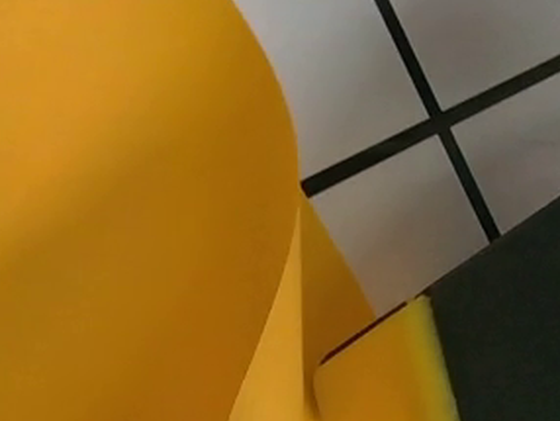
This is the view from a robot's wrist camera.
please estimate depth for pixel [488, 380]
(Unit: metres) about 0.114 metres
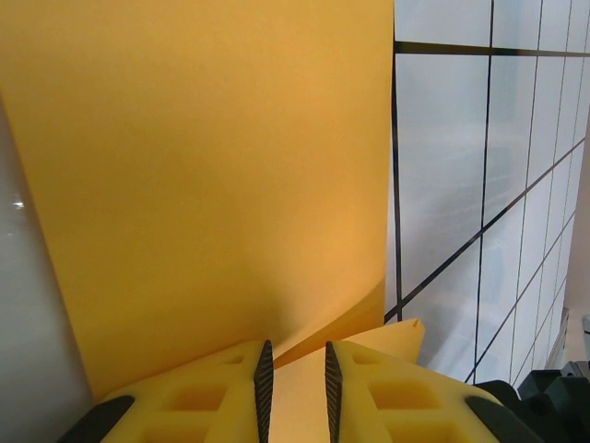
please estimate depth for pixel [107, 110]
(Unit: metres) about 0.061 metres
